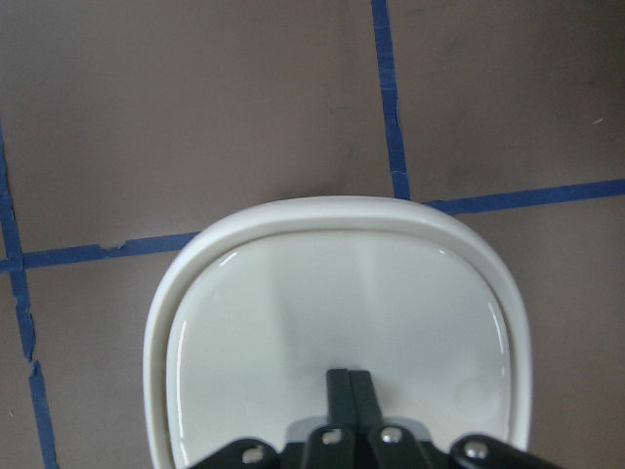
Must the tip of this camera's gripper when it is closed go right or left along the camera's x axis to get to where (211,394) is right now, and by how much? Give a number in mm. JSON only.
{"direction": "left", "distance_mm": 50}

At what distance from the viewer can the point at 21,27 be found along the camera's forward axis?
0.878ft

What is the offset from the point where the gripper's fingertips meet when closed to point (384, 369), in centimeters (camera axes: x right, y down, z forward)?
(1.3, -0.9, 0.7)

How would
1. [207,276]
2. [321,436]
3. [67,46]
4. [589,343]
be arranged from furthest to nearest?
1. [589,343]
2. [67,46]
3. [207,276]
4. [321,436]

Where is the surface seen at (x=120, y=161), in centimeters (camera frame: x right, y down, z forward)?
(-12.1, -4.3, 27.7)

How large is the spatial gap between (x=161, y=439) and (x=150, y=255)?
0.441 ft

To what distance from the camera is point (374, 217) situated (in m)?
0.16

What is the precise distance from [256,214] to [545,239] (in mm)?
206

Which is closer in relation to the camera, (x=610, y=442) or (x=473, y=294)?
(x=473, y=294)

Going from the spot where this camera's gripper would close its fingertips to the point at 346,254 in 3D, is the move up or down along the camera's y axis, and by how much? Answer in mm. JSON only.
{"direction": "up", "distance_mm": 52}

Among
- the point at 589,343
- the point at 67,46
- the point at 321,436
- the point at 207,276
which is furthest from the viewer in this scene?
the point at 589,343

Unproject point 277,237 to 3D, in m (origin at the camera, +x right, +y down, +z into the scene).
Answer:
(-0.015, 0.002, 0.162)

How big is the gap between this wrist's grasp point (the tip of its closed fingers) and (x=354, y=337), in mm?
22

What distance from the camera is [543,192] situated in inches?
11.10

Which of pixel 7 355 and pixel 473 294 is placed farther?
pixel 7 355

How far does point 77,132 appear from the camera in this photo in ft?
0.90

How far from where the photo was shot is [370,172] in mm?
279

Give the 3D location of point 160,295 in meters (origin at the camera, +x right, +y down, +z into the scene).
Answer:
(-0.059, 0.024, 0.169)

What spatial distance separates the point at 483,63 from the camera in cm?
27.4

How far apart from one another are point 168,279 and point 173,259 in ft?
0.39

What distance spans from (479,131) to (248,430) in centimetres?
21.5

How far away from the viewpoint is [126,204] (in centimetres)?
27.9

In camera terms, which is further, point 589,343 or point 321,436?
point 589,343

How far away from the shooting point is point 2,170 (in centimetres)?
27.4

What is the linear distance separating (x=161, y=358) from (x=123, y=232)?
13.3 centimetres

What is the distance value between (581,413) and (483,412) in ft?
0.58

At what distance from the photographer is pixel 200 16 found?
269 millimetres
